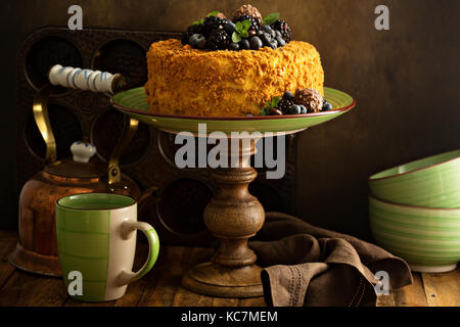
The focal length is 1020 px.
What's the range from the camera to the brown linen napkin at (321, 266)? Approx. 114.2 centimetres
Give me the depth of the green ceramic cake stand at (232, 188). Approx. 116.9 centimetres
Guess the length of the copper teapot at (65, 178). Approx. 24.8 centimetres
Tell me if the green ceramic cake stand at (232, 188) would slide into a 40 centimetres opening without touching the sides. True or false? True
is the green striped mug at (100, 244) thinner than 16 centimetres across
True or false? True
